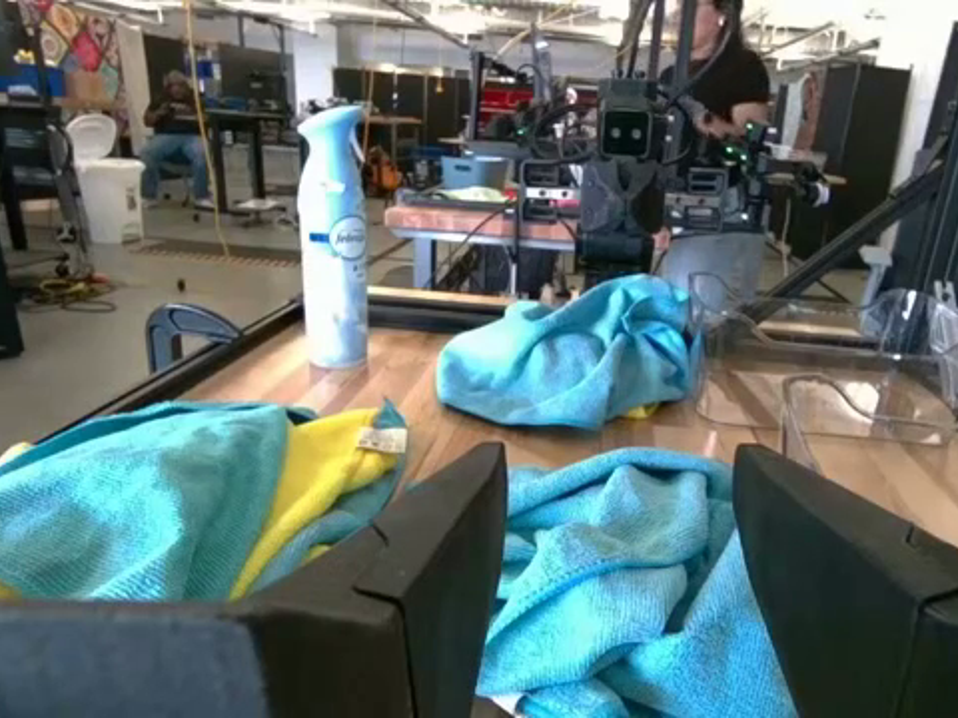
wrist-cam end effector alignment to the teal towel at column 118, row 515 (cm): 21 to the left / 10 down
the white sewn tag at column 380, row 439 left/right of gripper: left
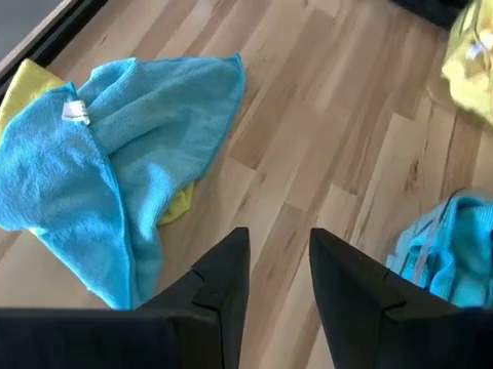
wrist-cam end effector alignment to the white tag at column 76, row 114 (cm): 18 to the left / 1 up
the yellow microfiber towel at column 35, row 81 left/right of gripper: left
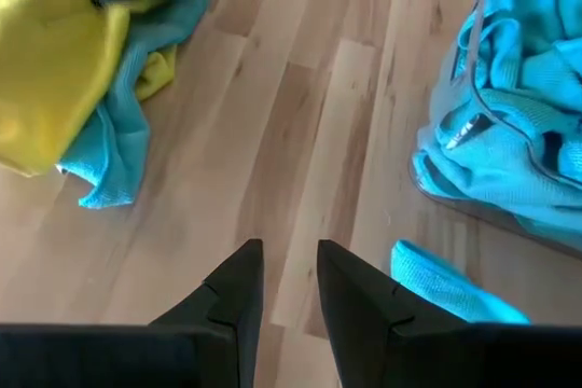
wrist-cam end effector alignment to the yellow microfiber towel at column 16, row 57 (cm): 19 to the left / 6 up
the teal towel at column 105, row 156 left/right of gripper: left
